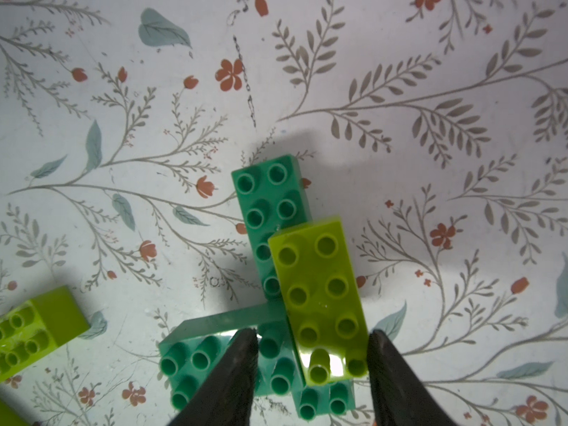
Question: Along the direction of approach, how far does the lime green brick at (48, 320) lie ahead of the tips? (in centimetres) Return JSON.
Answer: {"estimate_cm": 3.5}

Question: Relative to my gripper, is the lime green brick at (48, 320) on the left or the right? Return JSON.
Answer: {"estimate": "left"}

